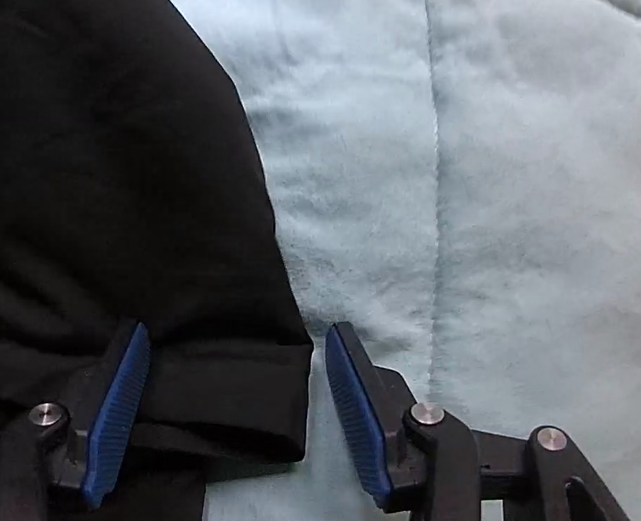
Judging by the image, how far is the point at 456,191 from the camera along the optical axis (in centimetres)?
14.2

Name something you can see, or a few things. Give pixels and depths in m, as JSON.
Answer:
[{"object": "quilt", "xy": [561, 138], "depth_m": 0.143}]

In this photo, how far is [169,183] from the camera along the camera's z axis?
11.4 centimetres

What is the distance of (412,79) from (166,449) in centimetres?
14.8

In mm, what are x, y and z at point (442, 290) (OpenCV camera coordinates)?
(40, 10, 139)

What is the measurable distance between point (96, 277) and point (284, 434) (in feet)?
0.23

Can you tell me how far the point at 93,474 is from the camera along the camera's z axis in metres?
0.06

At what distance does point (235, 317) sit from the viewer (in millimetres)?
123

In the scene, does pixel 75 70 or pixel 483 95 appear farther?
pixel 483 95

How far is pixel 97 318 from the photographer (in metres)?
0.12

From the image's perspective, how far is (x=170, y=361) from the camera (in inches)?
4.69

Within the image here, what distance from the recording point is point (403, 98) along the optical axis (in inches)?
5.77

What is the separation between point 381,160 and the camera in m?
0.14

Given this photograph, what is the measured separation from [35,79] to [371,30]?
0.12 meters

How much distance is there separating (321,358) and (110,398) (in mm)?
70

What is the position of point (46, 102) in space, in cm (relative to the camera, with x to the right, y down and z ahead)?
(-8.2, -4.7, 10.7)

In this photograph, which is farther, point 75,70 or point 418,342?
point 418,342
